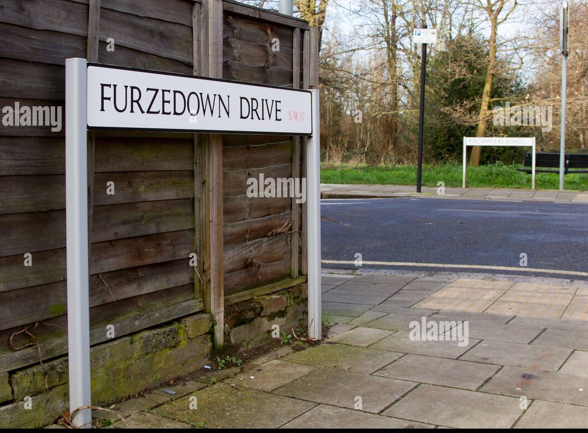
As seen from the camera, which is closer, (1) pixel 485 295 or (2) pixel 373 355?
(2) pixel 373 355

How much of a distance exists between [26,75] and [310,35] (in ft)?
9.25

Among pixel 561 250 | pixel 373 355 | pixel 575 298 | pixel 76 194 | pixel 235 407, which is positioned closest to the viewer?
pixel 76 194

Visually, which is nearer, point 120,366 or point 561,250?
point 120,366

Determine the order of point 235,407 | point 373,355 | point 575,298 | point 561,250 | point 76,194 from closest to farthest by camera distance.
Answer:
point 76,194 → point 235,407 → point 373,355 → point 575,298 → point 561,250

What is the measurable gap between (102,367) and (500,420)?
7.23 feet

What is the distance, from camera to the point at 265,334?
5.12 m

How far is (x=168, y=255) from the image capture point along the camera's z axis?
4243 millimetres

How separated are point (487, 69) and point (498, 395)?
23.5m

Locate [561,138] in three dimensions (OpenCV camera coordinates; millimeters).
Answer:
(6942, -2020, 17681)

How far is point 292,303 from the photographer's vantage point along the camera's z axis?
17.8ft

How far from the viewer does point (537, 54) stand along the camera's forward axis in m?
24.7

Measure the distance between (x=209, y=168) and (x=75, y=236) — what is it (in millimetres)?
1376

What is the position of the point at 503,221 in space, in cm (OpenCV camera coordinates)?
(371, 8, 1207)

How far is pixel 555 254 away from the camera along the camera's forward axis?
9.02 m

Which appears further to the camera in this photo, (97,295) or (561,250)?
(561,250)

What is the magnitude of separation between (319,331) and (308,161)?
53.2 inches

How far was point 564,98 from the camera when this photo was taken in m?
17.5

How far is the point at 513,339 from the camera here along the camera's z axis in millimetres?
5308

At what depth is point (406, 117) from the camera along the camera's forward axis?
30.2 m

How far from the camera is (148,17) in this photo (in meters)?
4.01

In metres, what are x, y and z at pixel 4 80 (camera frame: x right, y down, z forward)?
(-1.37, -0.64, 3.15)

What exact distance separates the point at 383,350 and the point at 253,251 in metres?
1.22
